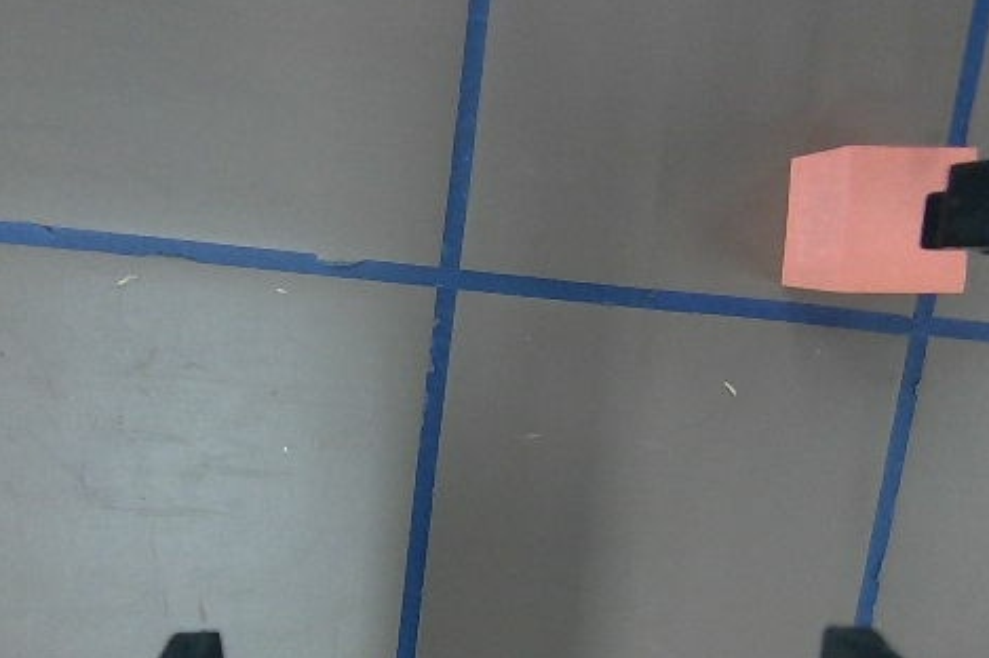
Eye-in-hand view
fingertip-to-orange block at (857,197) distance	335 mm
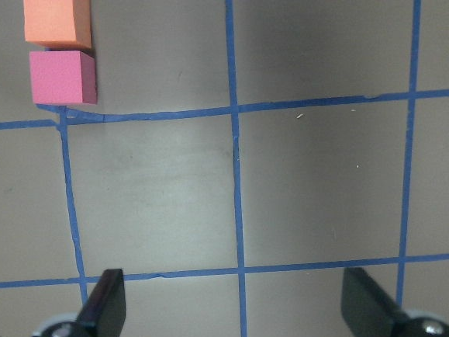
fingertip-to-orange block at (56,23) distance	385 mm
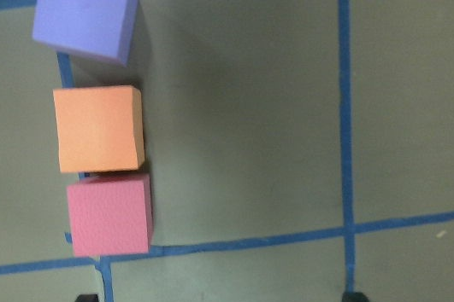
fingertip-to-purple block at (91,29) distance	215 mm
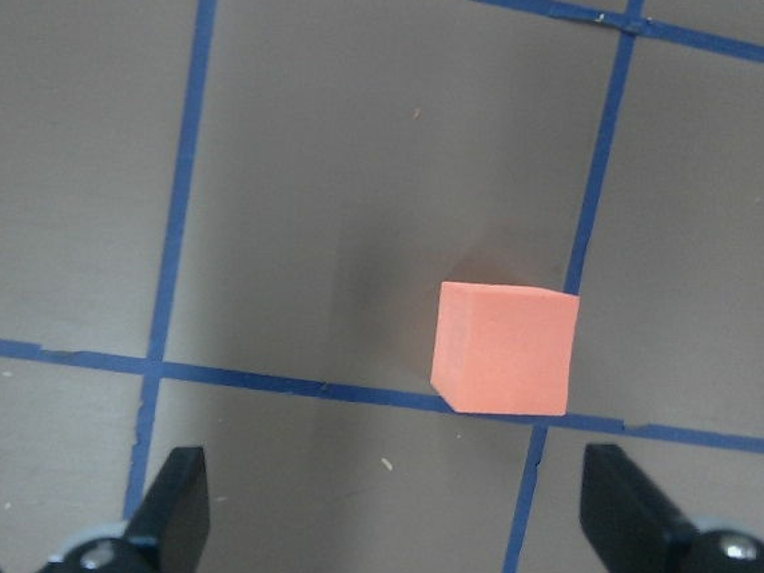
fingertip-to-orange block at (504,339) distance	176 mm
